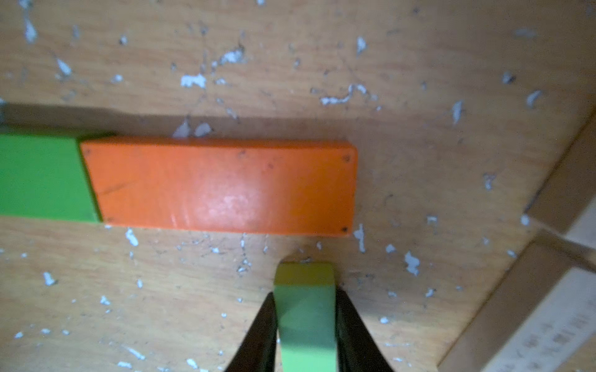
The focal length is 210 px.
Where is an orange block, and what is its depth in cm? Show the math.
Pixel: (264, 186)
Opposite edges: (91, 183), (354, 189)
Apparent size = sqrt((354 - 91)**2 + (189 - 183)**2) = 263 px
Actual size ~ 8.9 cm
Depth = focal length * actual size / apparent size = 210 * 8.9 / 263 = 7.1 cm
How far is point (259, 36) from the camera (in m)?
0.066
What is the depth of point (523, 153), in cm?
7.2
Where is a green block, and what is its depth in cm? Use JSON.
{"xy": [305, 282], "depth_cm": 8.3}
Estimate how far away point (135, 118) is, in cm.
7.7
